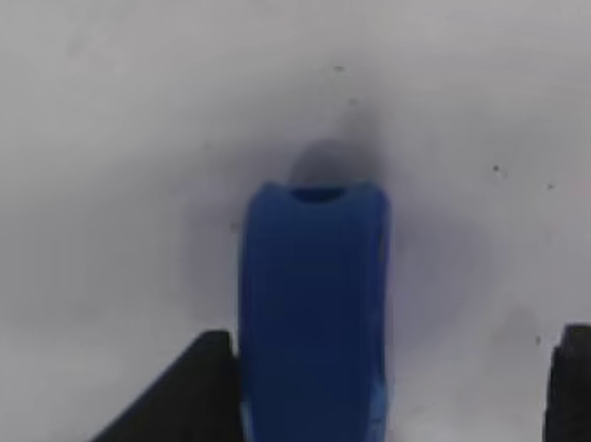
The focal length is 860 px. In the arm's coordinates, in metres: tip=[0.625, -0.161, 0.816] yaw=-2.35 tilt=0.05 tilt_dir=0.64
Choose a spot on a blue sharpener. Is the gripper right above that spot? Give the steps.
Blue sharpener: at (315, 241)
Going straight down, the gripper lands at: (390, 354)
Offset right in the picture ≈ -0.010 m
Offset up in the picture ≈ 0.020 m
Picture right, in the arm's axes = (cos(yaw), sin(yaw)) = (cos(-2.35), sin(-2.35)) = (-0.703, -0.711)
Picture up, in the arm's axes = (-sin(yaw), cos(yaw)) = (0.711, -0.703)
Move = offset right · picture right + offset up · picture up = -0.010 · (-0.703, -0.711) + 0.020 · (0.711, -0.703) = (0.021, -0.007) m
Goal = tip + move = (0.625, -0.161) + (0.021, -0.007) = (0.646, -0.168) m
Length of the move = √(0.021² + (-0.007)²) = 0.022 m
Lined up (within 0.02 m)? 0.022 ≥ 0.02, so no
